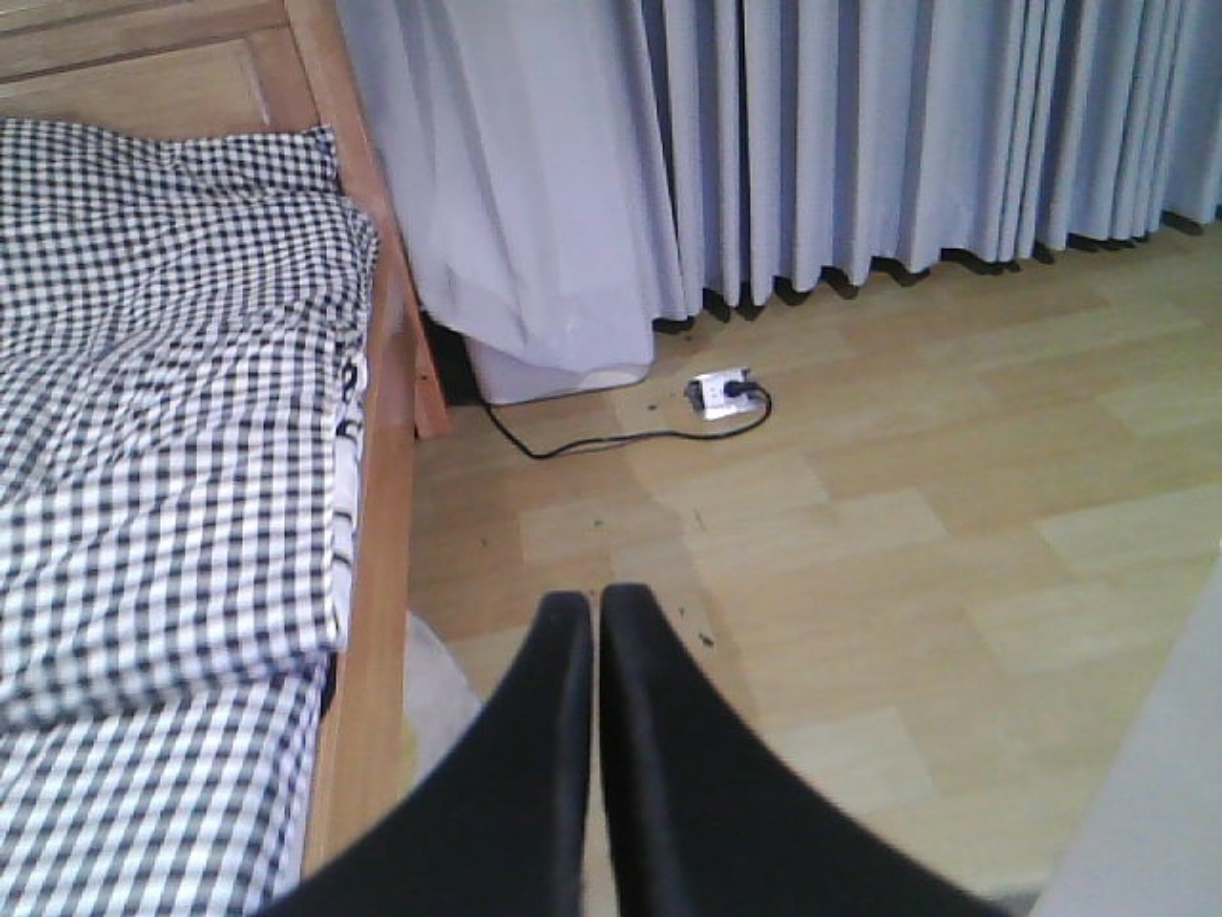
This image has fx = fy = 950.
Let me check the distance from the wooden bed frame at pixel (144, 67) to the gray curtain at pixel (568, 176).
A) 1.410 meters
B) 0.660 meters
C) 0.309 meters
B
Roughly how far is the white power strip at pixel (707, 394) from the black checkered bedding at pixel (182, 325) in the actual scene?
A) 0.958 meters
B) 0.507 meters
A
